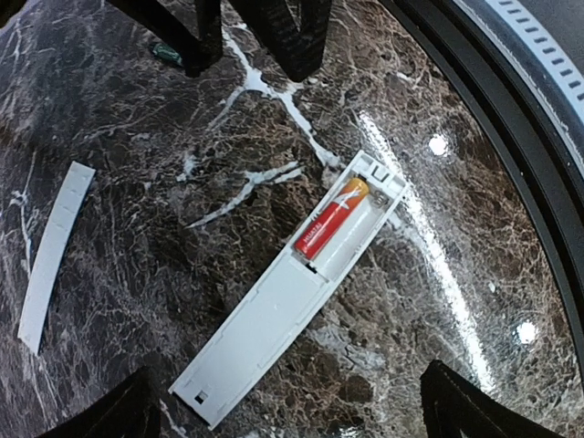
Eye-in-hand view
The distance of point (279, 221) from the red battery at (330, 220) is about four centimetres.
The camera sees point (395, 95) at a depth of seventeen centimetres.
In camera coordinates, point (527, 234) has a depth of fourteen centimetres.
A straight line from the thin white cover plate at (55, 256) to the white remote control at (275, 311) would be seventeen centimetres long.
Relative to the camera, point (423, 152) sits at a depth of sixteen centimetres.
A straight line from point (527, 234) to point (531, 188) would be three centimetres long.
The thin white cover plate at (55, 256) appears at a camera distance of eighteen centimetres.
